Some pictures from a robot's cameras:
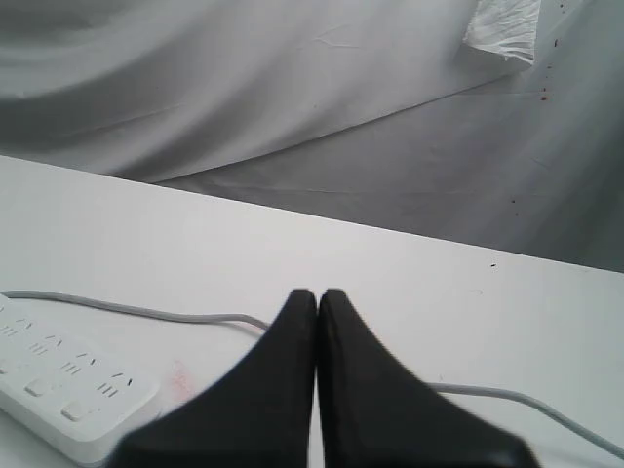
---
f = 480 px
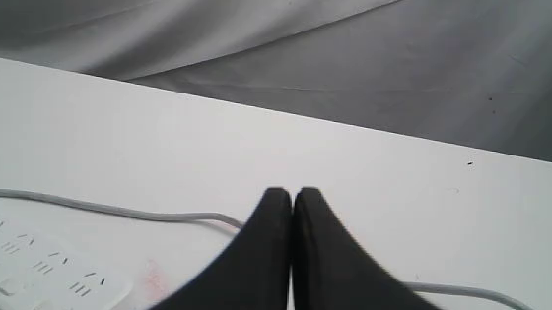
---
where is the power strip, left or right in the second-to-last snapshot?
left

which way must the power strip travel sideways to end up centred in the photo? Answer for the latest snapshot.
right

